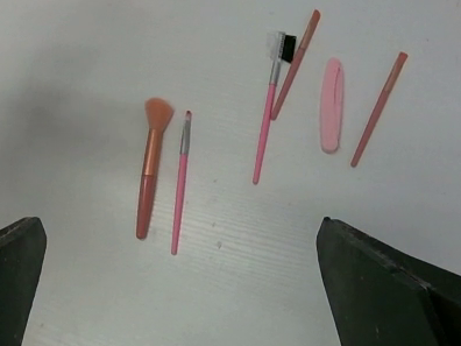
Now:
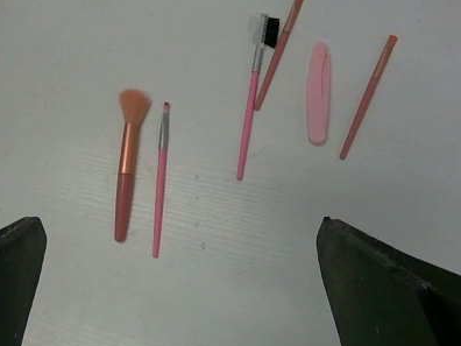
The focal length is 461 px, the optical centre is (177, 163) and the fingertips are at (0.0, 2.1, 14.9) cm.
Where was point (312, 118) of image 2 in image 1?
[325, 128]
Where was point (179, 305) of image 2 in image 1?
[195, 300]
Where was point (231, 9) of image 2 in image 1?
[250, 27]
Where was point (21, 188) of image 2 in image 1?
[50, 187]
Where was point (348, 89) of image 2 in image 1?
[360, 101]
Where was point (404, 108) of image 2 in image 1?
[413, 121]
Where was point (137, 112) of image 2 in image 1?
[161, 119]
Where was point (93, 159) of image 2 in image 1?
[119, 161]
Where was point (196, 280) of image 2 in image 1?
[211, 277]
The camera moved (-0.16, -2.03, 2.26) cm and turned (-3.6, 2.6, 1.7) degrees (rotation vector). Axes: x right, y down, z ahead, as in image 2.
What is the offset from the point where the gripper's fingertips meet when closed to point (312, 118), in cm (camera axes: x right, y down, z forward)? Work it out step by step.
In image 1: (325, 128)
Lens distortion: small
Corrected for the turn = (325, 128) rotated by (3.6, -2.6, -1.7) degrees = (302, 95)
Disparity in y = 95 - 118 = -23 px
Pixels from centre = 95 - 163 = -68 px
Depth = (focal length * move down - pixels from centre * move ahead) / disparity = (461 * (-2.03) - (-68) * 2.26) / (-23) = (-935.83 - (-153.68)) / (-23) = -782.15 / (-23) = 34.0 cm
Right of the camera = (x - centre x) * depth / focal length = (312 - 177) * 34.0 / 461 = 10.0 cm
Down from the camera = (y - centre y) * depth / focal length = (118 - 163) * 34.0 / 461 = -3.3 cm
Offset = (right, down, depth) - fingertips = (10.0, -3.3, 34.0) - (0.0, 2.1, 14.9) = (10.0, -5.4, 19.1) cm
Would closing now pinch that exact spot? no
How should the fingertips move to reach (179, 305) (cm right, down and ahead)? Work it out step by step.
In image 1: (195, 300)
Lens distortion: small
Corrected for the turn = (195, 300) rotated by (3.6, -2.6, -1.7) degrees = (178, 269)
Disparity in y = 269 - 305 = -36 px
Pixels from centre = 269 - 163 = 106 px
Depth = (focal length * move down - pixels from centre * move ahead) / disparity = (461 * (-2.03) - 106 * 2.26) / (-36) = (-935.83 - 239.56) / (-36) = -1175.39 / (-36) = 32.6 cm
Right of the camera = (x - centre x) * depth / focal length = (179 - 177) * 32.6 / 461 = 0.1 cm
Down from the camera = (y - centre y) * depth / focal length = (305 - 163) * 32.6 / 461 = 10.0 cm
Offset = (right, down, depth) - fingertips = (0.1, 10.0, 32.6) - (0.0, 2.1, 14.9) = (0.1, 7.9, 17.7) cm
Would closing now pinch that exact spot? no
